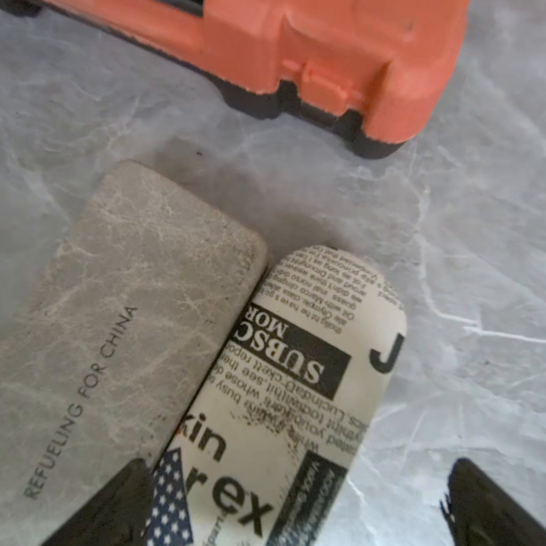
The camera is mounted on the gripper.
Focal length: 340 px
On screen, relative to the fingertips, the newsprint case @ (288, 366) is higher.
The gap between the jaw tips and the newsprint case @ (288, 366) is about 3.4 centimeters.
